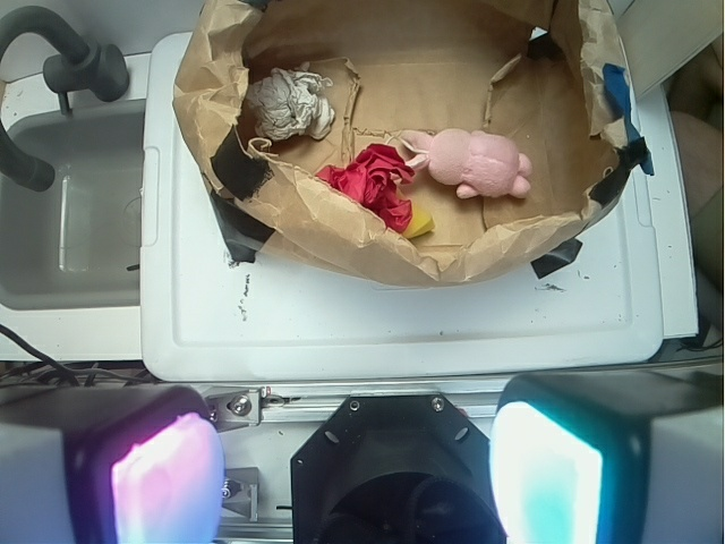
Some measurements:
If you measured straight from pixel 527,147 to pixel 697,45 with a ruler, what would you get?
0.137 metres.

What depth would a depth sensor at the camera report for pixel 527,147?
0.281 metres.

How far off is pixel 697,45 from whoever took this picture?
0.220 metres.

